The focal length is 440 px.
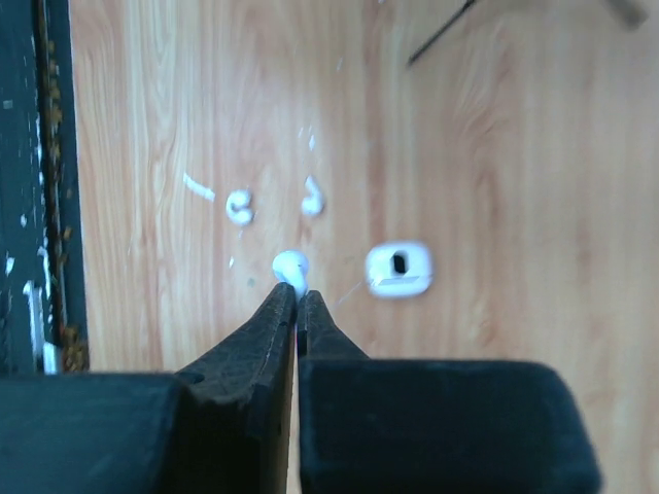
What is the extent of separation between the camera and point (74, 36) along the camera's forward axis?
37.9cm

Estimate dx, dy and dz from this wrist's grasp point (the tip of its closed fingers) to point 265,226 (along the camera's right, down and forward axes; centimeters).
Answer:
(-4.6, -3.5, 23.9)

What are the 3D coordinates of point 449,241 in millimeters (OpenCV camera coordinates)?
(103, -5, 384)

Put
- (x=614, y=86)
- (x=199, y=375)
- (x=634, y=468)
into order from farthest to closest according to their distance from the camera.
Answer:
(x=634, y=468) > (x=614, y=86) > (x=199, y=375)

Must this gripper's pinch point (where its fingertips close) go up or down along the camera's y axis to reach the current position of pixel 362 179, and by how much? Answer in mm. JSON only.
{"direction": "up", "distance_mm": 75}

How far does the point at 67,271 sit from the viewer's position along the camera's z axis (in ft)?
1.356

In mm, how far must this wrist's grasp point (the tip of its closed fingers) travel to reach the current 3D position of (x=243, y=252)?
250

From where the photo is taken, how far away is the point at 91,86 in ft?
1.254

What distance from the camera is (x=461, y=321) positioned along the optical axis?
389 mm

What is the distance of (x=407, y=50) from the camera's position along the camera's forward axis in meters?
0.372

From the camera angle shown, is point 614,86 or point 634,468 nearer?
point 614,86

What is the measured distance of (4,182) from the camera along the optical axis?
0.390m

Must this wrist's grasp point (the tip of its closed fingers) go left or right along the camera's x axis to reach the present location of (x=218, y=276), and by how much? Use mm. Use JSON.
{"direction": "left", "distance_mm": 88}

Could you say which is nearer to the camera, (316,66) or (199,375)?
(199,375)

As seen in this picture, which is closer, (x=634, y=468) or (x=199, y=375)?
(x=199, y=375)

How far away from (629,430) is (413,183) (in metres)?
0.288

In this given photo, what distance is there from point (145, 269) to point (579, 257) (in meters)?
0.380

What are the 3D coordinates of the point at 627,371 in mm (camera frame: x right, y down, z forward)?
(258, 108, 388)

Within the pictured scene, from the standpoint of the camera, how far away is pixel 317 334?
0.333ft

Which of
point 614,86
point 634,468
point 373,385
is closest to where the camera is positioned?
point 373,385

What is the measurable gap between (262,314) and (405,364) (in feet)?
0.285

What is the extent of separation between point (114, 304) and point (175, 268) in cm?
6.7

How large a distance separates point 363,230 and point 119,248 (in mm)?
220

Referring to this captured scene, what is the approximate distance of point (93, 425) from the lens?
0.102 feet

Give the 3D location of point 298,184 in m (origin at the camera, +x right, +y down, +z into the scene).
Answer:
(-0.027, -0.054, 0.384)

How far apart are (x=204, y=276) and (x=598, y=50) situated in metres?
0.385

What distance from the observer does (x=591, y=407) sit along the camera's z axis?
39.2 cm
